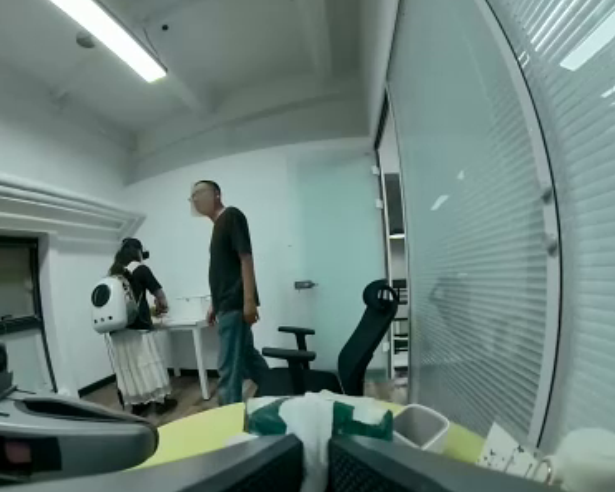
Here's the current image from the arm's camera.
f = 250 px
depth of point (387, 183)
Give it in m. Digits only.
2.46
please estimate depth for point (280, 96)
Give it in m. Digits only.
2.78
Which has the larger depth value, the box at (420, 426) or point (154, 353)?
point (154, 353)
